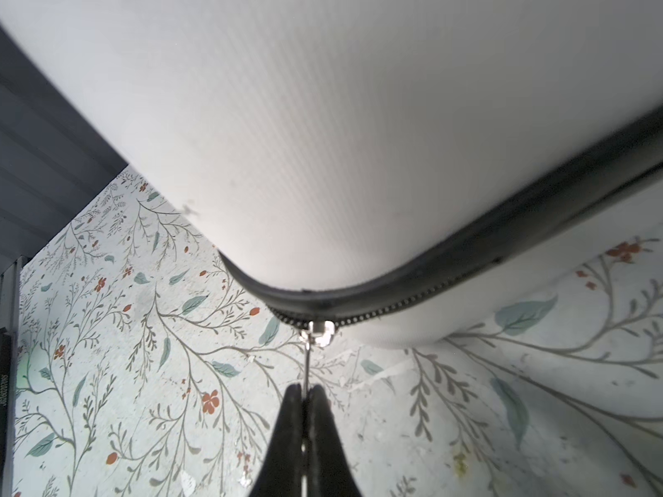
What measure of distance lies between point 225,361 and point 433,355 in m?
0.148

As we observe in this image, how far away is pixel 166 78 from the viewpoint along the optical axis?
0.043 meters

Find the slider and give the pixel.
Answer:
[320,336]

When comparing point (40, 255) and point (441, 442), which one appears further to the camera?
point (40, 255)

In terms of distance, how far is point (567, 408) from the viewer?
0.453 feet

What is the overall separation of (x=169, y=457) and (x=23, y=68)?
0.582 meters

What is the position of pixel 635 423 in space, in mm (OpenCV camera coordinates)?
(125, 67, 130)

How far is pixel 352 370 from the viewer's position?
176 mm

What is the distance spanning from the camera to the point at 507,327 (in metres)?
0.161

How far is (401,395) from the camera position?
0.161 m

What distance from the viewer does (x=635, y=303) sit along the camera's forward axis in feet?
0.490

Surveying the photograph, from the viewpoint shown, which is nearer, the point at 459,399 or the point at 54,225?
the point at 459,399

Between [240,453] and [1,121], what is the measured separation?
60.4cm

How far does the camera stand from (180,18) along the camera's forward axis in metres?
0.038

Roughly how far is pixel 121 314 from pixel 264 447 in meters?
0.222

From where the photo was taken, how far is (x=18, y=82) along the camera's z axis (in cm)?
39.0

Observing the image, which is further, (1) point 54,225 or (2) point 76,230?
(1) point 54,225

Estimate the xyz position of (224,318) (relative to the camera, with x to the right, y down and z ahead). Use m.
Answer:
(-0.092, 0.056, 0.232)
